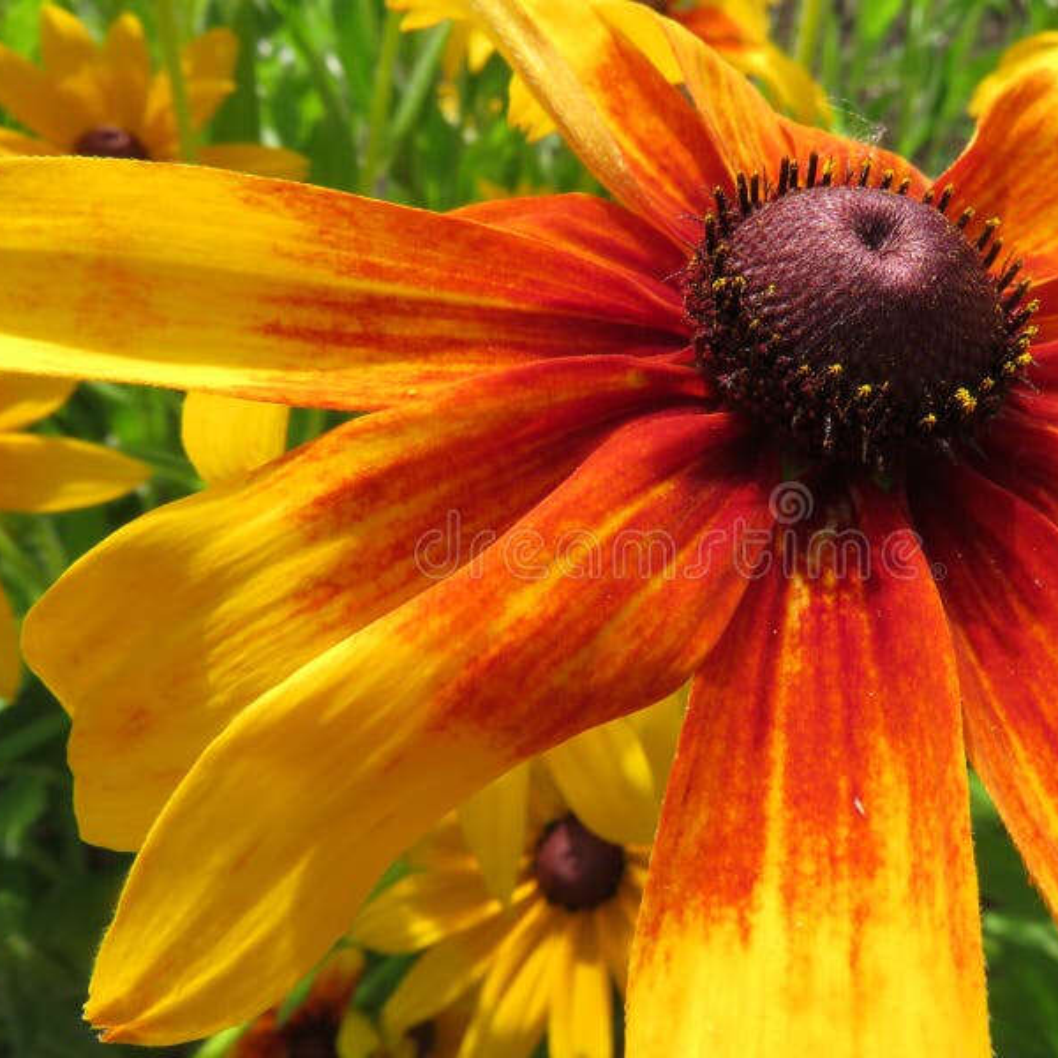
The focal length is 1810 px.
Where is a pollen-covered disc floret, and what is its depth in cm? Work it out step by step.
Pixel: (856, 312)
Endpoints: (693, 263), (1028, 362)
Apparent size = sqrt((1028 - 693)**2 + (362 - 263)**2) = 349 px
True size ~ 2.1 cm
Depth = focal length * true size / apparent size = 1810 * 2.1 / 349 = 10.9 cm
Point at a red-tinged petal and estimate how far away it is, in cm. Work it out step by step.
Pixel: (427, 725)
Endpoints: (89, 1011), (745, 455)
Apparent size = sqrt((745 - 89)**2 + (1011 - 455)**2) = 860 px
True size ~ 4.3 cm
Depth = focal length * true size / apparent size = 1810 * 4.3 / 860 = 9.1 cm
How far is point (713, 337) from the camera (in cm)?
11.2
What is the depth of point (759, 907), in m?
0.091
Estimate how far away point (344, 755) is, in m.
0.089
